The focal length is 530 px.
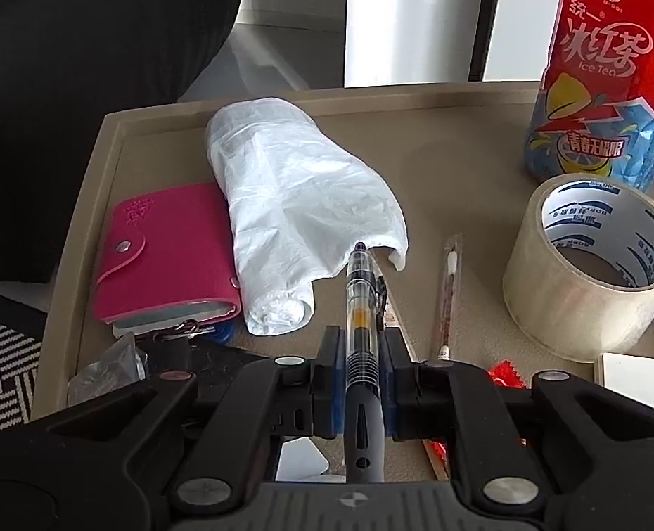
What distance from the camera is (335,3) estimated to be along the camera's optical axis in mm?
1390

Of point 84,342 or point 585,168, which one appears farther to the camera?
point 585,168

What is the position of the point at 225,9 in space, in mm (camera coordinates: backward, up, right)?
(-1211, 645, -268)

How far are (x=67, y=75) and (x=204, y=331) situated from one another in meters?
0.62

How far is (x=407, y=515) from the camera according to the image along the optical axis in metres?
0.06

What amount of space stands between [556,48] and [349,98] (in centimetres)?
16.6

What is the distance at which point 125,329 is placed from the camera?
0.24 meters

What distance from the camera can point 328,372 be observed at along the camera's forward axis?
0.347 feet

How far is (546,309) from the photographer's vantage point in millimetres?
237

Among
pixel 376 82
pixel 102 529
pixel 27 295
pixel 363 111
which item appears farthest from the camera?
pixel 376 82

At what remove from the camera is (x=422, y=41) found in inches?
36.54

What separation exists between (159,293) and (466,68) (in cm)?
87.9

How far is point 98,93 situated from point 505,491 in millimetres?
857

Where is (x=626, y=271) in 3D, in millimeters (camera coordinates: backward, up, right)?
(-274, -7, 175)

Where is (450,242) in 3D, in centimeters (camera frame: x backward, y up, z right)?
(-29.9, 1.2, 7.1)

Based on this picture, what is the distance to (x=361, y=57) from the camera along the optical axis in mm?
989

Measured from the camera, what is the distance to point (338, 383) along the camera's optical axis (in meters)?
0.10

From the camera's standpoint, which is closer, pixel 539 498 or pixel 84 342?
pixel 539 498

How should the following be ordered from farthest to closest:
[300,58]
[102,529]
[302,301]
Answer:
[300,58], [302,301], [102,529]

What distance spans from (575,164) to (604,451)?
268mm

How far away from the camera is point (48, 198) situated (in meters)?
0.71

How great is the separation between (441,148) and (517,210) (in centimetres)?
7.6

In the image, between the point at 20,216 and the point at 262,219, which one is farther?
the point at 20,216
